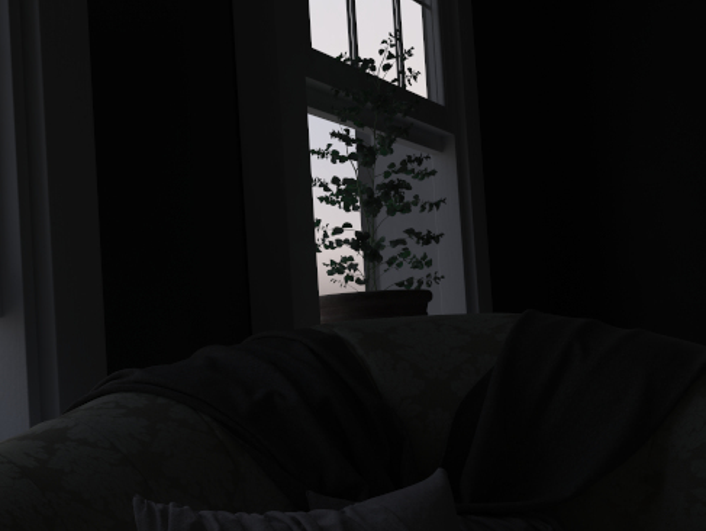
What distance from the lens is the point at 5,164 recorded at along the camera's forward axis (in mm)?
2519

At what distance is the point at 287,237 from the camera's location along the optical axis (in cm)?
357

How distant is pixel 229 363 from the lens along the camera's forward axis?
88.6 inches

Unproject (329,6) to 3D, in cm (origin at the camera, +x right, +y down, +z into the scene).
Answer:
(-8, -82, 412)

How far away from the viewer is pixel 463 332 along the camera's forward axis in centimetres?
247

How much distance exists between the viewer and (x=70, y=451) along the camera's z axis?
1830 millimetres

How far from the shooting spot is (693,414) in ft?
7.68

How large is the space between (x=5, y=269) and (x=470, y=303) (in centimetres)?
283

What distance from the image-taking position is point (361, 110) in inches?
160

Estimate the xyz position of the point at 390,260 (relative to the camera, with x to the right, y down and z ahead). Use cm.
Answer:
(11, -1, 405)

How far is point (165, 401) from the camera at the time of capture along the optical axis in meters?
2.08

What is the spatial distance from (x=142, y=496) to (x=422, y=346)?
0.75 metres

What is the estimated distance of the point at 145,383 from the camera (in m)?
2.12

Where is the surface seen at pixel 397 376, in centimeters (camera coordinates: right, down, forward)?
(8, 20, 235)
